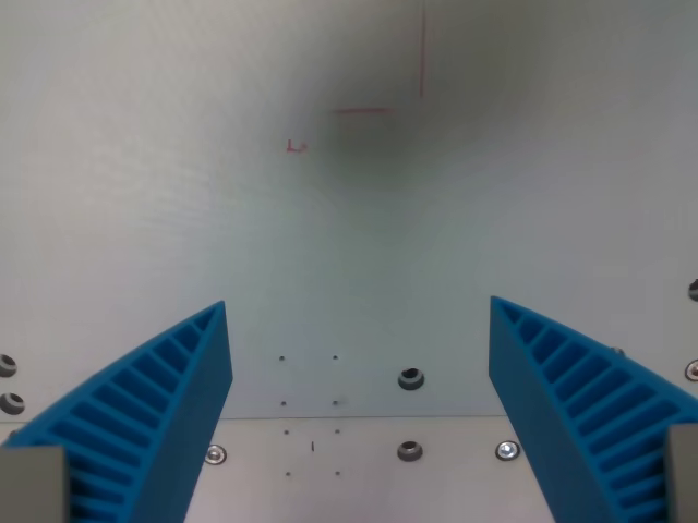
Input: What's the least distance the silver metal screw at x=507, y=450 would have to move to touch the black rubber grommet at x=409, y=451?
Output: 5.4 centimetres
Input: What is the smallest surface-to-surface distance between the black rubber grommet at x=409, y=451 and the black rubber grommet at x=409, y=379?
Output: 4.2 centimetres
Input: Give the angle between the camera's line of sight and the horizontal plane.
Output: 67°
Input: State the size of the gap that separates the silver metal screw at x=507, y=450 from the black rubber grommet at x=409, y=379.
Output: 7.6 centimetres
